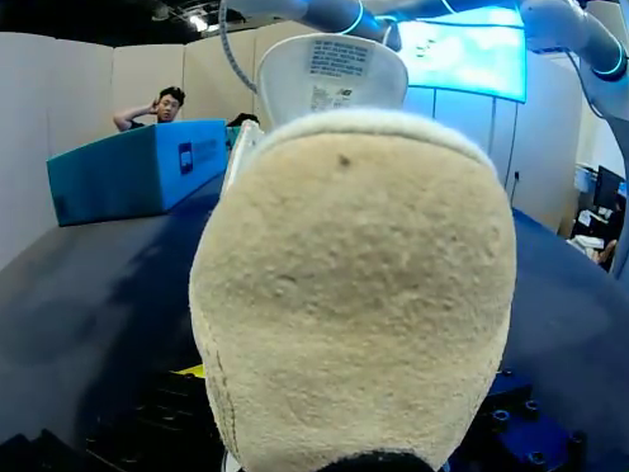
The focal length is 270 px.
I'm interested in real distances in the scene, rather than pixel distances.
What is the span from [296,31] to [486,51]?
1.580 metres

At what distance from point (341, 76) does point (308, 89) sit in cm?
1.9

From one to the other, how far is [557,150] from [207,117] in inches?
135.80

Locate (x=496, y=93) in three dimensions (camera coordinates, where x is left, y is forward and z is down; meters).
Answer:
(-1.047, 1.157, -0.883)

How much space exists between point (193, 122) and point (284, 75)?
422 millimetres

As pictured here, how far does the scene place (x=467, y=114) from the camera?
1783mm

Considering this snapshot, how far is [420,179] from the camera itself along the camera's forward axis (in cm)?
3.9

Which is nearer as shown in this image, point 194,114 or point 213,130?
point 213,130

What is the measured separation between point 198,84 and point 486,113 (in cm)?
267.7

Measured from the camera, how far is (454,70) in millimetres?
1265

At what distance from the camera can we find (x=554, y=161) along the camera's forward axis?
174.0 cm

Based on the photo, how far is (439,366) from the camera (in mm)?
41

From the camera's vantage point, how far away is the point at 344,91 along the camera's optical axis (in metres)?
0.132

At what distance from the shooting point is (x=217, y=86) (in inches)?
87.38

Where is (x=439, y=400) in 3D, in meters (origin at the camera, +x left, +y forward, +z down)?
(-0.024, 0.041, 0.032)

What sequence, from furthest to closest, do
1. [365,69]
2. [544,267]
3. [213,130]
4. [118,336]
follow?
[213,130] > [544,267] > [118,336] > [365,69]

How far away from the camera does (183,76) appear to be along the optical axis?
221.7 centimetres

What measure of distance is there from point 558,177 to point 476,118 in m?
1.126

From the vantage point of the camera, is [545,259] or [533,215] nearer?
[545,259]

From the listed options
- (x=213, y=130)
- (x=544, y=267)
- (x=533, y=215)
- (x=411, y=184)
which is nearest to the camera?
(x=411, y=184)

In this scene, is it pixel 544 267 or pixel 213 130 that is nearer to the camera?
pixel 544 267

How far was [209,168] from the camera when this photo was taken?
568 mm

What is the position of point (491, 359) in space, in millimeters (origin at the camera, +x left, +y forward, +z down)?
(-38, 44, 26)
